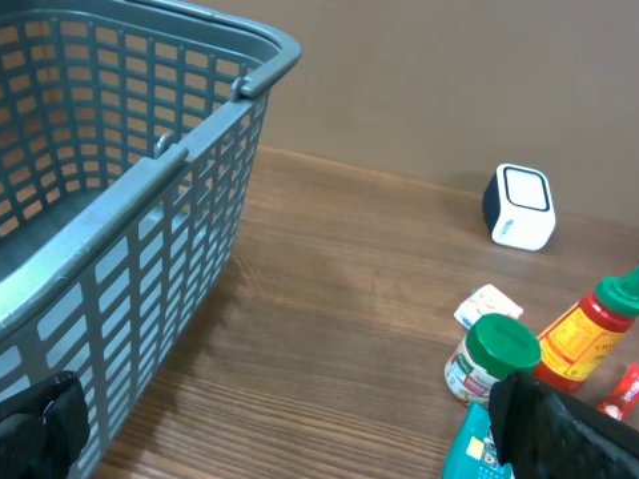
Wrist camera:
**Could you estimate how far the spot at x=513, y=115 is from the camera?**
Around 73.8cm

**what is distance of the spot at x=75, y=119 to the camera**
Around 49.7cm

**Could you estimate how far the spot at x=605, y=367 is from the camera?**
Around 54.9cm

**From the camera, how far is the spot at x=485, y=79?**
Around 70.6cm

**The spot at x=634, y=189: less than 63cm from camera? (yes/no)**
No

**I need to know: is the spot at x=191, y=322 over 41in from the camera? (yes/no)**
No

